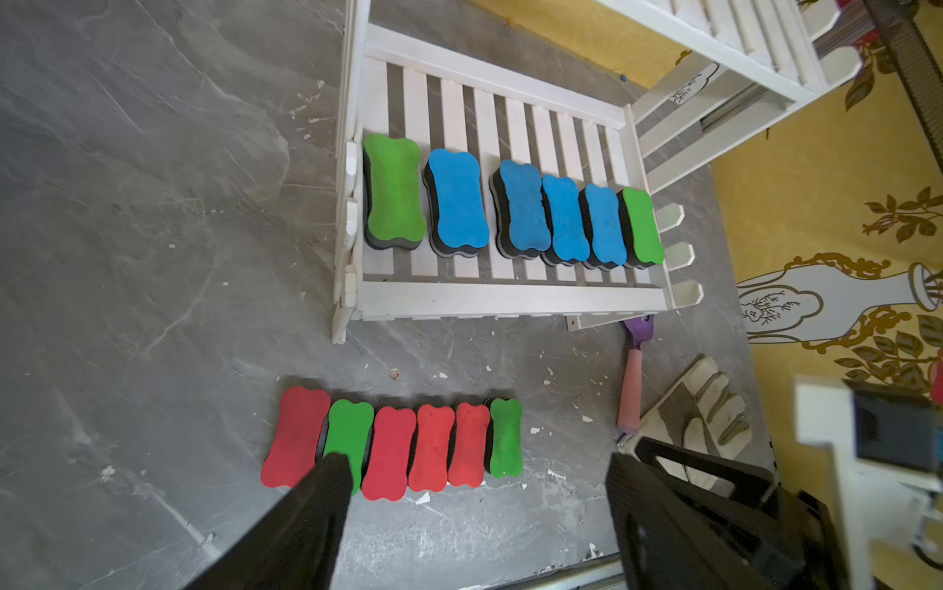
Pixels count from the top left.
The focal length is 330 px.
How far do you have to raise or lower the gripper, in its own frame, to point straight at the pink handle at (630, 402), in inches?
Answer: down 9.1 inches
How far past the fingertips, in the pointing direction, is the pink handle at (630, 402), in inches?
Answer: about 10.0 inches
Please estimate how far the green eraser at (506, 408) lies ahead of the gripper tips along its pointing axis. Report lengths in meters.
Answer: about 0.196 meters
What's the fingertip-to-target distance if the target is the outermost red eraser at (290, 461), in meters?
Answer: about 0.242 meters
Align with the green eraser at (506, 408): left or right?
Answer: right
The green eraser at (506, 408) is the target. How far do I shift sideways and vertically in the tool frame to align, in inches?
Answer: right 1.4 inches, down 7.1 inches
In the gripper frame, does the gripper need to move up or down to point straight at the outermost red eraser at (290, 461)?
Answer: down
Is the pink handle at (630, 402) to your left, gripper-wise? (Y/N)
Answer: N
